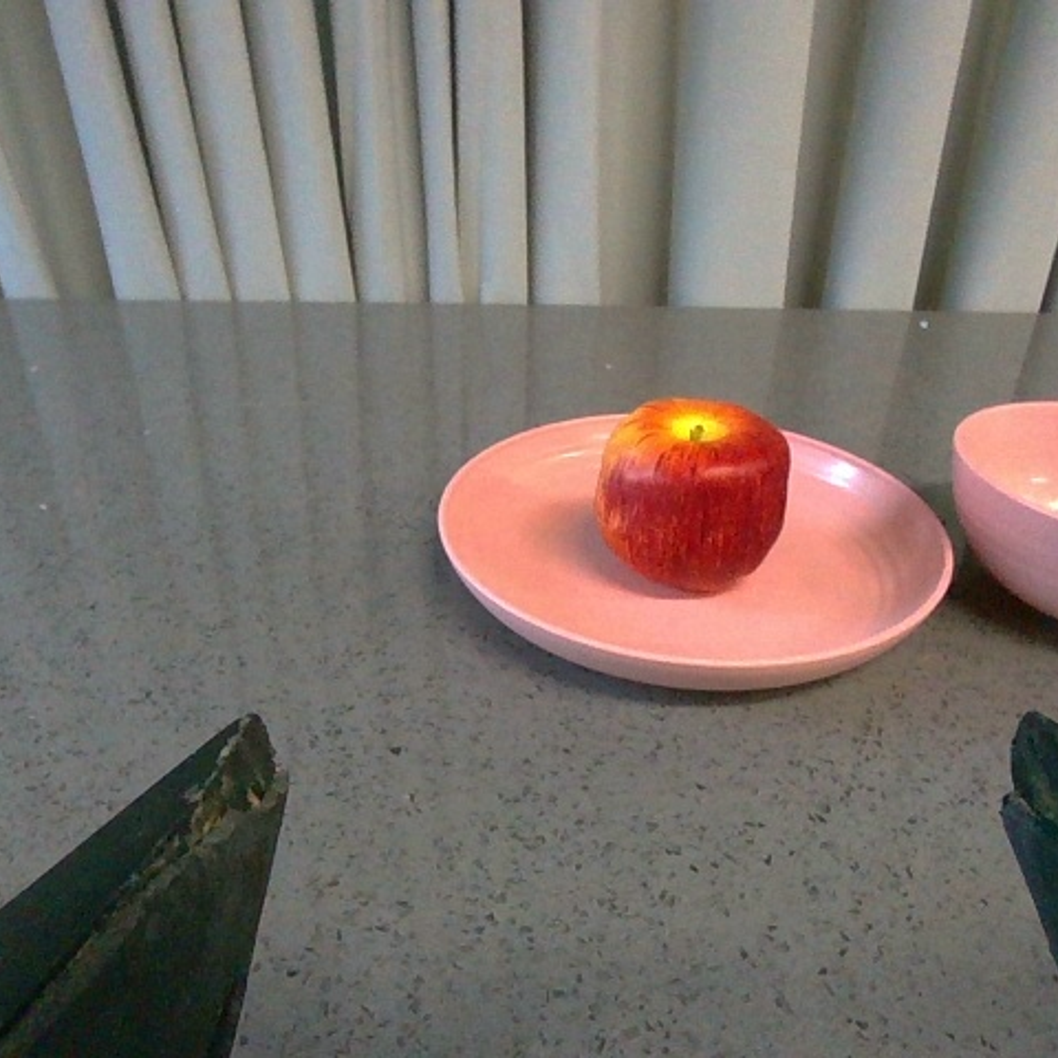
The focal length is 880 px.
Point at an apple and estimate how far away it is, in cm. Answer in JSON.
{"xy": [693, 474], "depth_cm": 29.8}
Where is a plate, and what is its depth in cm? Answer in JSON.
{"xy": [854, 574], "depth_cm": 34.9}
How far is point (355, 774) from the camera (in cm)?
25.8
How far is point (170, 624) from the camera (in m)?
0.323
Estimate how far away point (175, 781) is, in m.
0.084
